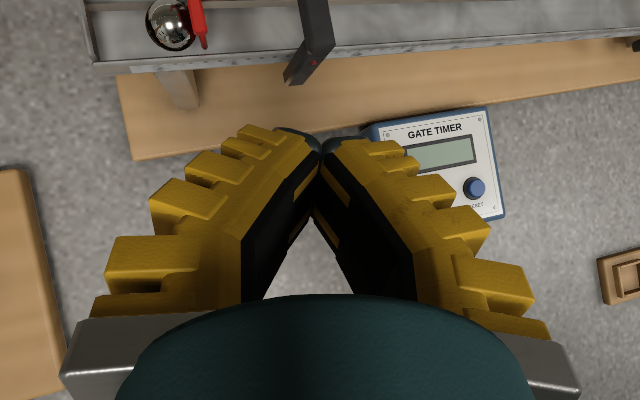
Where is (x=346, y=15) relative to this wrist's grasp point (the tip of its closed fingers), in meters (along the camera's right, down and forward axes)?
(0.022, -0.139, 0.166)

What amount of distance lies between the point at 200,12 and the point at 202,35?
0.55 inches

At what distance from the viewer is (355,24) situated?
286 mm

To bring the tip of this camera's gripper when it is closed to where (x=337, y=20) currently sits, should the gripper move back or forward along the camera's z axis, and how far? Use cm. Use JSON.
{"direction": "forward", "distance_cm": 16.3}

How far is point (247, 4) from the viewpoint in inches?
10.02

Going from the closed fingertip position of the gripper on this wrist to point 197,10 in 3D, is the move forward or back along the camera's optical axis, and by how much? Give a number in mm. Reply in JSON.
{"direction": "forward", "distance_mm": 93}

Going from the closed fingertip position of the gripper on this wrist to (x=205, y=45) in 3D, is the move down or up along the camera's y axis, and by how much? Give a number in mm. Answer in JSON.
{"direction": "up", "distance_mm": 96}

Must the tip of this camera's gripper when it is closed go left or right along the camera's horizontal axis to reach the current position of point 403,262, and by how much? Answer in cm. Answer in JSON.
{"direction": "right", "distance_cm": 1.9}

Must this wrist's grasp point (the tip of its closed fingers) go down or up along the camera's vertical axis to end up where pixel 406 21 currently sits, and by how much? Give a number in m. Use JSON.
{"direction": "up", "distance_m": 0.142}

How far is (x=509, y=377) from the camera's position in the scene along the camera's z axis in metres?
0.047

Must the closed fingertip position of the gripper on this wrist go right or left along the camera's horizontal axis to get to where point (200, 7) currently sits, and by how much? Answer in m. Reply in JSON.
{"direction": "left", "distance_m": 0.067}

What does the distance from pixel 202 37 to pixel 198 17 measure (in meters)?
0.015

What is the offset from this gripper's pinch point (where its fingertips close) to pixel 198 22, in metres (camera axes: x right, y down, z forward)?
(-0.068, -0.098, 0.093)

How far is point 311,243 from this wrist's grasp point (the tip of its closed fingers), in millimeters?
281

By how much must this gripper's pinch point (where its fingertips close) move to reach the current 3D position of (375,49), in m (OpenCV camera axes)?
(0.043, -0.111, 0.162)

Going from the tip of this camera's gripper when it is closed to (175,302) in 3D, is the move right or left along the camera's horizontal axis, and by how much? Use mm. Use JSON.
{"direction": "left", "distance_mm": 23}

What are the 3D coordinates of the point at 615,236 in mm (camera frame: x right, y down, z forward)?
(379, 47, 474)

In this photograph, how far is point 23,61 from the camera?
341 millimetres

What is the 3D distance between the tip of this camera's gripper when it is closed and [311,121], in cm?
26.8
